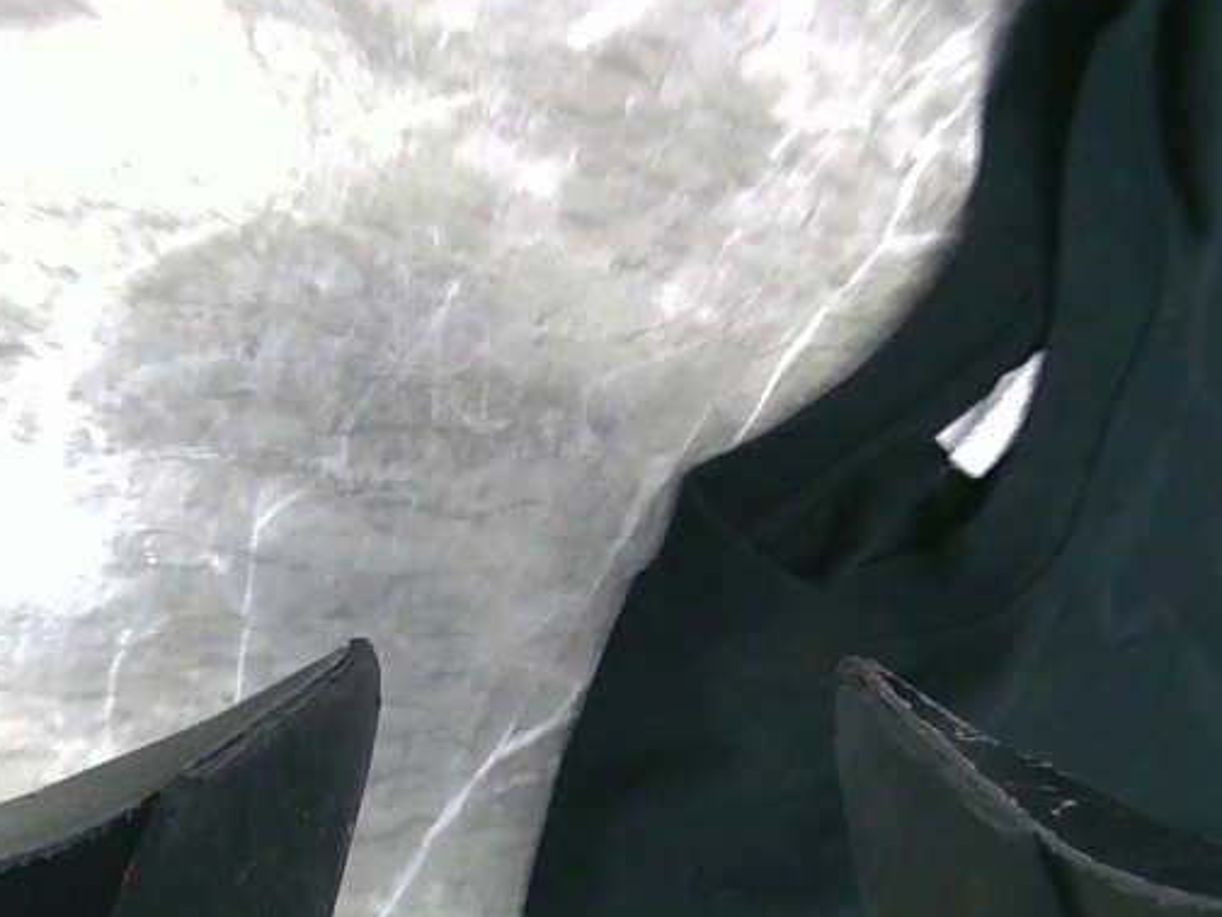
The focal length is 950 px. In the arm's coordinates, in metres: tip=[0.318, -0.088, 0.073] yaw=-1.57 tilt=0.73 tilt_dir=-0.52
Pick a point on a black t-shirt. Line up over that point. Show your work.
Black t-shirt: at (1165, 602)
Spot straight below the gripper: (496, 572)
Offset right in the picture ≈ 0.194 m
Offset up in the picture ≈ -0.026 m
Picture right, in the arm's axes = (cos(yaw), sin(yaw)) = (cos(-1.57), sin(-1.57)) = (0.001, -1.000)
Picture up, in the arm's axes = (-sin(yaw), cos(yaw)) = (1.000, 0.001)
Move = offset right × picture right + offset up × picture up = 0.194 × (0.001, -1.000) + (-0.026) × (1.000, 0.001) = (-0.026, -0.194) m
Goal = tip + move = (0.318, -0.088) + (-0.026, -0.194) = (0.292, -0.282) m
Distance to move = √((-0.026)² + (-0.194)²) = 0.196 m
Already lined up (within 0.02 m)? 0.196 ≥ 0.02, so no
